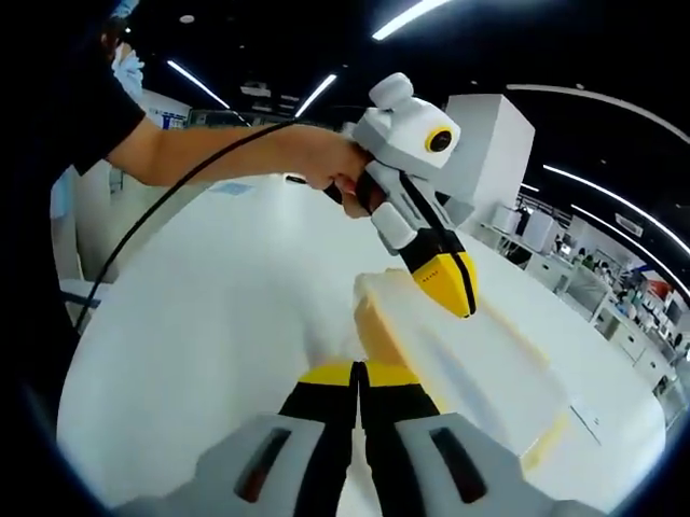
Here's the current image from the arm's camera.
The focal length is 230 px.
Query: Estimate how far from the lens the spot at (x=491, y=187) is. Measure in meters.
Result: About 2.59m
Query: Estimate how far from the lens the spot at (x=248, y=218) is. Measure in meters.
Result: About 0.47m
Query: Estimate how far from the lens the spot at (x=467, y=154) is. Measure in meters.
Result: About 2.62m
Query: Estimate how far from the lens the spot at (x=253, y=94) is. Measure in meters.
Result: About 4.43m
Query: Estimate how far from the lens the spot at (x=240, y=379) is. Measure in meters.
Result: About 0.15m
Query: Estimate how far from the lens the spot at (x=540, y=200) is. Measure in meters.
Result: About 4.39m
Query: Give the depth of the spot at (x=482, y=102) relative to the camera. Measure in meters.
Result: About 2.26m
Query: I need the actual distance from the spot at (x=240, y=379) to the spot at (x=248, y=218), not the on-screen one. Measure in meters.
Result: About 0.41m
